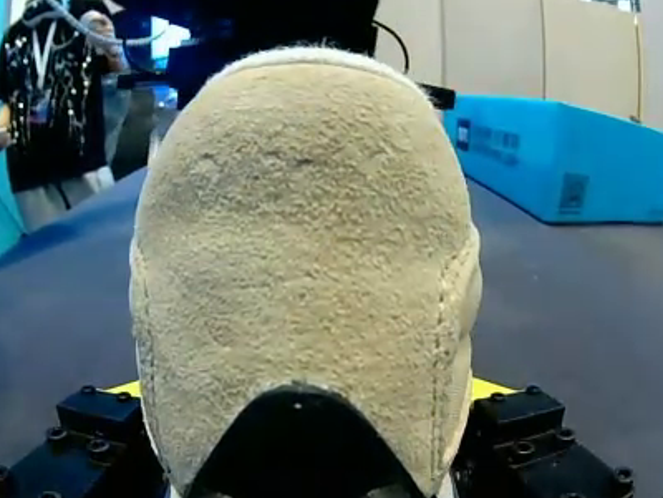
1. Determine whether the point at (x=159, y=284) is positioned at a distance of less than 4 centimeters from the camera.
no
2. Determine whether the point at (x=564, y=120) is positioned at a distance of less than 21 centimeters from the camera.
no
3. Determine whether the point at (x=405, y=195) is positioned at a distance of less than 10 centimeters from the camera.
yes
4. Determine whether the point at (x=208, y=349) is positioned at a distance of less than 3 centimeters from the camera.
no
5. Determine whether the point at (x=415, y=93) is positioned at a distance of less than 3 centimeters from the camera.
no
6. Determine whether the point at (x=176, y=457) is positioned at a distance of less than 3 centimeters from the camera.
no
